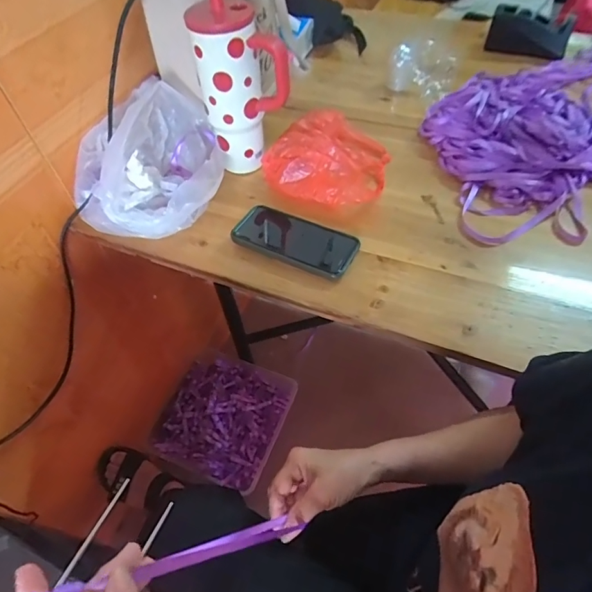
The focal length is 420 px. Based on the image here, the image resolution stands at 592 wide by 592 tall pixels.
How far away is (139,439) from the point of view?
0.95 meters

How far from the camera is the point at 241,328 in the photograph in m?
1.11

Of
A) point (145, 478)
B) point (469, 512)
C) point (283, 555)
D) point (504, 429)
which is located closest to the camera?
point (469, 512)

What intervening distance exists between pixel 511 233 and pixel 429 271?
13.0 cm

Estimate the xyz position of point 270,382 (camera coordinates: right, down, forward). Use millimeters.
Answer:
(-68, 232, 1132)

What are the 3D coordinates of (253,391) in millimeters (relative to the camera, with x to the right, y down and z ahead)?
(-115, 257, 1137)

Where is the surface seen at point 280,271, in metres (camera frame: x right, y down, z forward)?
(-0.020, -0.032, 0.549)

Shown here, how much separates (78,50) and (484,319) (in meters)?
0.72

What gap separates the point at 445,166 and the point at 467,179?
5.0cm

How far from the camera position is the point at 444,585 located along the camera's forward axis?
12.29 inches

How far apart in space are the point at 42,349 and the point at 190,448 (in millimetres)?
467

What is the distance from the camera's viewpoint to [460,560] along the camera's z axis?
0.30 m

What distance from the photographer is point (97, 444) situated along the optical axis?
866mm

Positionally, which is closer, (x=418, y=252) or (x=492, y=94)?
(x=418, y=252)

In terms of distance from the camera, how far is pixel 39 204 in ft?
1.91

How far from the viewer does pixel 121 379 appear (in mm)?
878

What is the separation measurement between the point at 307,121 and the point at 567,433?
0.56 metres

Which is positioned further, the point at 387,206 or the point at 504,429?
the point at 387,206

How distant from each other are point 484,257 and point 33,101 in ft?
2.01

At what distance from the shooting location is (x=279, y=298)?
52.9 cm

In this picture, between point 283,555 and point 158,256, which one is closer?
point 283,555

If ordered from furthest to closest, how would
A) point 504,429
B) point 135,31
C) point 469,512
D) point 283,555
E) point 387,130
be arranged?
point 387,130, point 135,31, point 283,555, point 504,429, point 469,512

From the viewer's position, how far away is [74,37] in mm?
667
